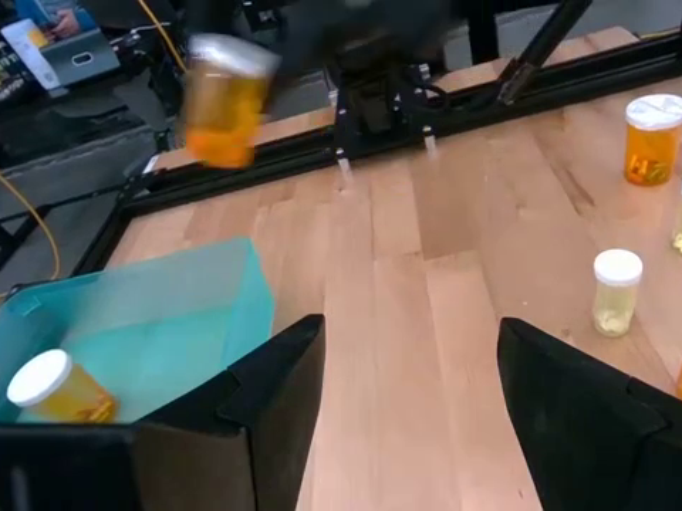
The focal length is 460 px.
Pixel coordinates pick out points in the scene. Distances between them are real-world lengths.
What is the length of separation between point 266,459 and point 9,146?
14.792ft

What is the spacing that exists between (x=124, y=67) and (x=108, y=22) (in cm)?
25.4

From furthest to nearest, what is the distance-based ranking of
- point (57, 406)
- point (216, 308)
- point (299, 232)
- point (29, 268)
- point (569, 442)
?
point (29, 268), point (299, 232), point (216, 308), point (57, 406), point (569, 442)

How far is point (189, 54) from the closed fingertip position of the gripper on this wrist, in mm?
228

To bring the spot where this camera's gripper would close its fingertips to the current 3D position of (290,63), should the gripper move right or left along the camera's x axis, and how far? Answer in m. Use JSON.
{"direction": "left", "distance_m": 0.044}

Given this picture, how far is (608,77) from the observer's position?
1.666ft

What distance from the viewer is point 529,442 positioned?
8.5 centimetres

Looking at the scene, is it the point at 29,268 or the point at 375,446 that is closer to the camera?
the point at 375,446

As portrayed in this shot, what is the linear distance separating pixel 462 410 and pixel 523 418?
22.9cm

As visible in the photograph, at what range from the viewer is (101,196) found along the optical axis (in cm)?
296.1

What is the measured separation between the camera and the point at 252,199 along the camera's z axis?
23.15 inches

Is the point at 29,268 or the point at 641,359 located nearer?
the point at 641,359

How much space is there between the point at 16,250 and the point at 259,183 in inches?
110.98

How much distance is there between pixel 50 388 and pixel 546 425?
372mm

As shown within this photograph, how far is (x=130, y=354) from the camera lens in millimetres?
447

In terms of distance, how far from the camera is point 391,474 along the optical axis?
28.6cm

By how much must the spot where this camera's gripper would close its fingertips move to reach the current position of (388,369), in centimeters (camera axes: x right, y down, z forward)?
(1.8, 6.6, 23.4)

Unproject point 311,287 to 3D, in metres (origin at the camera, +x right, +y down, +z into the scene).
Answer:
(-0.026, 0.030, 0.436)

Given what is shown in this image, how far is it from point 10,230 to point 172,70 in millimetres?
1726

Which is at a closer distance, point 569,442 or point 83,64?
point 569,442

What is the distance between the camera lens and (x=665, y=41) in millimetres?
508

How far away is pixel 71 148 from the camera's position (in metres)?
3.689

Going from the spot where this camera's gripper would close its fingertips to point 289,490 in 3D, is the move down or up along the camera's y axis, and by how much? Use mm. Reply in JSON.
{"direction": "down", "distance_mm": 21}

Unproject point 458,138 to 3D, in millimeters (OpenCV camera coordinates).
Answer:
(141, -141, 545)

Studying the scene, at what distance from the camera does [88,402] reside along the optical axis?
0.374 meters

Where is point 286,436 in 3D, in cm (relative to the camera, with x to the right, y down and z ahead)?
(-0.9, 3.0, 7.6)

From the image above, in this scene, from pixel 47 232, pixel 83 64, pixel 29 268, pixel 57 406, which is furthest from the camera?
pixel 47 232
